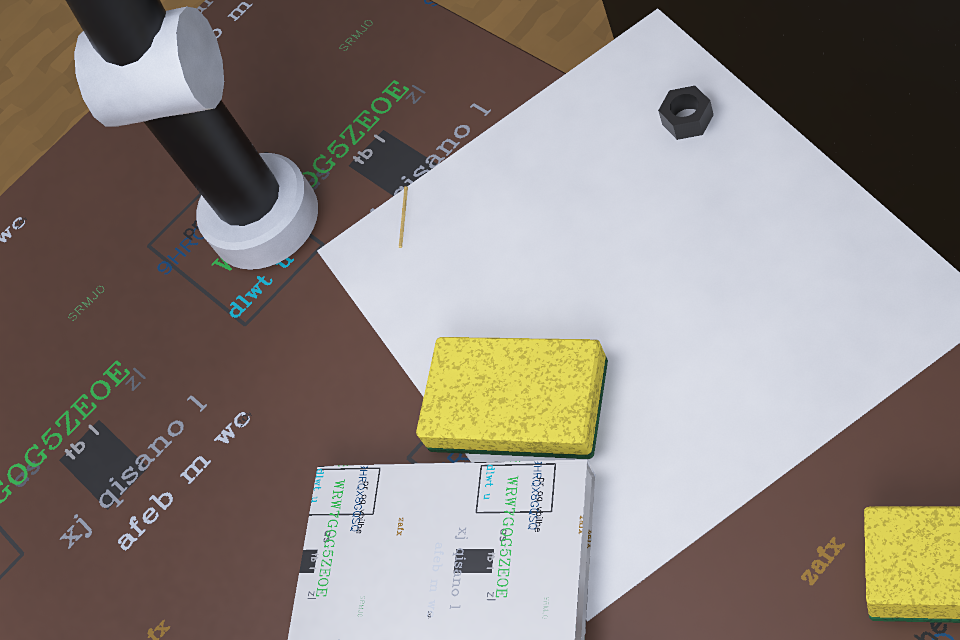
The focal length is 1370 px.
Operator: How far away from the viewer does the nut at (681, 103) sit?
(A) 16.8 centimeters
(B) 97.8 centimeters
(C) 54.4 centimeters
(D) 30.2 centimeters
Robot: B
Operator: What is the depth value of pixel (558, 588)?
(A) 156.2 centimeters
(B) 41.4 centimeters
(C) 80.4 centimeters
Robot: C
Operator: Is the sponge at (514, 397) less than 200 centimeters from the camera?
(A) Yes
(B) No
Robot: A
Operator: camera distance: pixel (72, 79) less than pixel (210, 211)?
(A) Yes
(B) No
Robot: B
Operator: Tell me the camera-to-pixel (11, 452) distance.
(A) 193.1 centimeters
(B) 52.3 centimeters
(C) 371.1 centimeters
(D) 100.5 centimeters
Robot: D
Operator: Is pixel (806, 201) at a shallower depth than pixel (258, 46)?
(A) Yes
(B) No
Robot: A
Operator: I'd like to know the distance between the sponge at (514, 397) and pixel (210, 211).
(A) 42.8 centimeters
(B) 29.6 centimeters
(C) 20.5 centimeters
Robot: B
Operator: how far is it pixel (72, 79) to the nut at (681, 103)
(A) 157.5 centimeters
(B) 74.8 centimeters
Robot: A
